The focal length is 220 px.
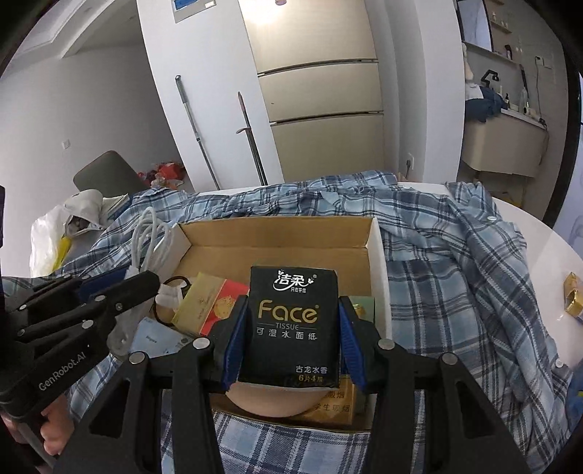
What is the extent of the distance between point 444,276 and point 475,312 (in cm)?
5.0

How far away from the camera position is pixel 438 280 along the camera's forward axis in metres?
0.18

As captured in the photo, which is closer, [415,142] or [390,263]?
[390,263]

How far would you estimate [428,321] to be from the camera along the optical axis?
0.507 ft

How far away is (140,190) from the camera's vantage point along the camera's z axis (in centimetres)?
90.9

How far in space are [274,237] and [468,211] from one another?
22.4 cm

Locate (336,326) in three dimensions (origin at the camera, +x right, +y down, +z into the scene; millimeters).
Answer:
(22, 40, 103)

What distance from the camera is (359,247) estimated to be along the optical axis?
22.8 cm

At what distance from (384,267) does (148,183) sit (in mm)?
3068

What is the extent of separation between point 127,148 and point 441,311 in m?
3.23

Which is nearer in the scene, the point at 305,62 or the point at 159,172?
the point at 305,62

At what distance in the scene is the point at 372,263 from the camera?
7.64 inches

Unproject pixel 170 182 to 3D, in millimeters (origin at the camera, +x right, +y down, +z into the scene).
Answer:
(-1515, -761, 2458)

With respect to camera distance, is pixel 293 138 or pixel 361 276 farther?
pixel 293 138

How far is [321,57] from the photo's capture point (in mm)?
674

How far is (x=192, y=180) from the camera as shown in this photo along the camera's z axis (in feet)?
5.71

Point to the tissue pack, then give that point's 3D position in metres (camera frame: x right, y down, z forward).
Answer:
(292, 321), at (0.001, 0.037, 0.102)

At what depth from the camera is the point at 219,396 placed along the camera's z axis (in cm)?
13.7
